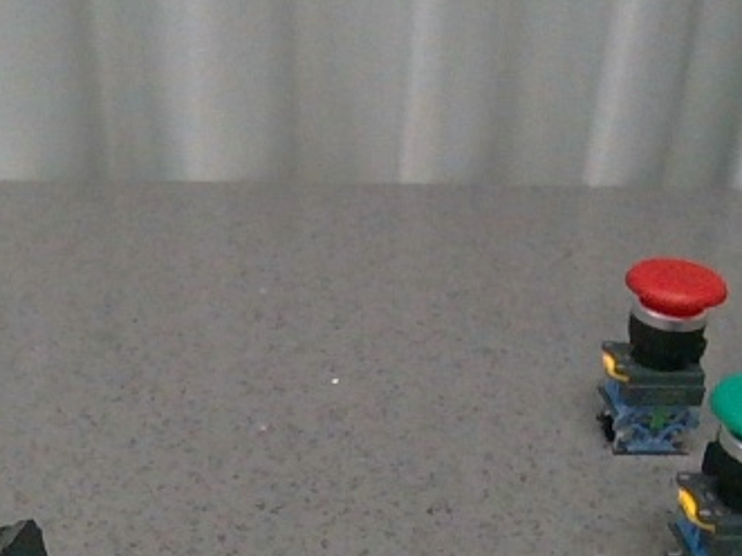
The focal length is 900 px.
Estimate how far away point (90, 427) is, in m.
0.391
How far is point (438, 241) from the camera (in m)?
0.583
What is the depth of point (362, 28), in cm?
63.9
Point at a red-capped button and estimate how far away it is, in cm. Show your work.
Position in the image: (673, 285)
Edge pixels: (631, 288), (725, 288)
Apparent size = 725 - 631 = 94 px
Real size ~ 3.5 cm
Distance from the camera = focal length * real size / apparent size = 900 * 3.5 / 94 = 33.5 cm
